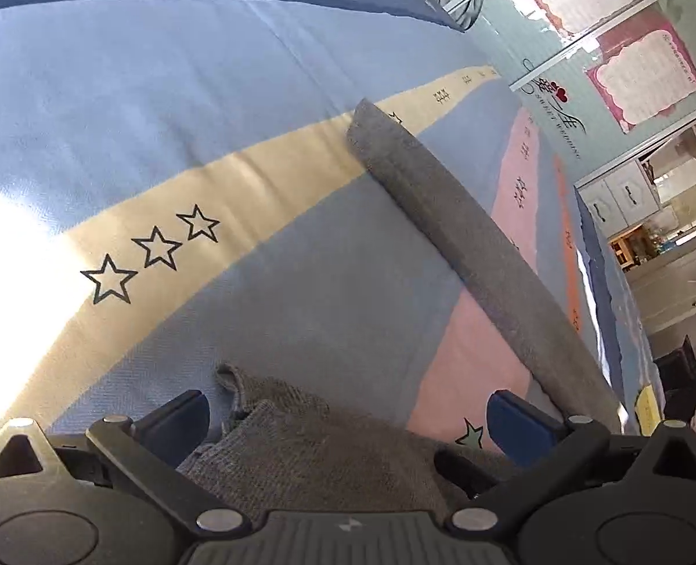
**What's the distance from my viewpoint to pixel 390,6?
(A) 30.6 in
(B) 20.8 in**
A

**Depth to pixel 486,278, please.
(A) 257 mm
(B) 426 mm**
B

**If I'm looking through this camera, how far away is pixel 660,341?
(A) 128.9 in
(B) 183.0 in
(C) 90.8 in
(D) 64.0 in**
C

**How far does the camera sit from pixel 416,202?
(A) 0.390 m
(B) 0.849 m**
A

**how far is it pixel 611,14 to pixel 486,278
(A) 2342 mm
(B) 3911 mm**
A

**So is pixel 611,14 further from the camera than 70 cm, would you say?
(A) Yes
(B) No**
A

